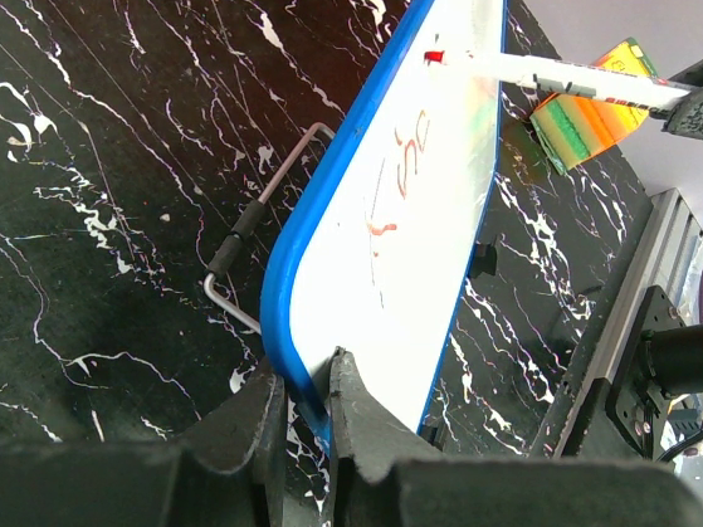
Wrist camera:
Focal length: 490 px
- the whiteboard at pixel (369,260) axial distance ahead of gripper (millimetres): 27
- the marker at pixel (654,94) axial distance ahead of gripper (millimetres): 86
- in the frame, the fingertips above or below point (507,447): above
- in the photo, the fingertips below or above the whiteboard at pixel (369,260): below
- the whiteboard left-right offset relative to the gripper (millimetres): right: 20
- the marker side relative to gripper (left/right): right
